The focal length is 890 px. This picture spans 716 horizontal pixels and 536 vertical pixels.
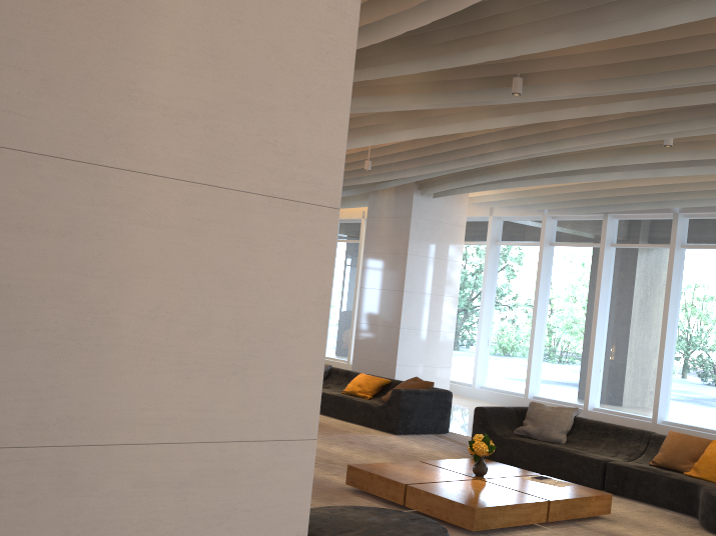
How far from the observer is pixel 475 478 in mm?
7448

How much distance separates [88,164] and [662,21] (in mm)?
4379

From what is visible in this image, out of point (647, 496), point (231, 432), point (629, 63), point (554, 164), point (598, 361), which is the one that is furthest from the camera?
point (598, 361)

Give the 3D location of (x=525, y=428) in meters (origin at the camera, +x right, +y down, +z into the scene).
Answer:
(1.85, 1.78, 9.63)

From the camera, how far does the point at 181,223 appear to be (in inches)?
84.9

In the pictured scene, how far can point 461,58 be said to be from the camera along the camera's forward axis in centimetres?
683

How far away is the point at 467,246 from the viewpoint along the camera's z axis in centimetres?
1763

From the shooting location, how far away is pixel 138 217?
82.6 inches

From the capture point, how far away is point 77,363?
6.64 ft

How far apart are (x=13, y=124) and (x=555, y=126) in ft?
26.5

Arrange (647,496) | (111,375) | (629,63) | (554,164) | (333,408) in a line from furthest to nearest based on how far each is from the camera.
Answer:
(333,408) > (554,164) > (647,496) > (629,63) > (111,375)

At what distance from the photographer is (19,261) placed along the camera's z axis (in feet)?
6.40

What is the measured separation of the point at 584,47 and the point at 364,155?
6741 millimetres

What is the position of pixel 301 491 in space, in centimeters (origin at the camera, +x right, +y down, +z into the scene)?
(-15, 60, 237)

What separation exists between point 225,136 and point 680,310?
1250 cm

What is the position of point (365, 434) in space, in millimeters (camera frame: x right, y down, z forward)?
(86, 2041, 10817)

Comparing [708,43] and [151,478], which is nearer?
[151,478]

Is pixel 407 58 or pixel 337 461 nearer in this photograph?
pixel 407 58

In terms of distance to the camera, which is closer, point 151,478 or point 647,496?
point 151,478

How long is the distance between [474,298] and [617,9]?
11.9 m

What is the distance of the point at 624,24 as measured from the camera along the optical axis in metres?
5.65

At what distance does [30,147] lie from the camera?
196 cm

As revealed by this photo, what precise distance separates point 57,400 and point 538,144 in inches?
337
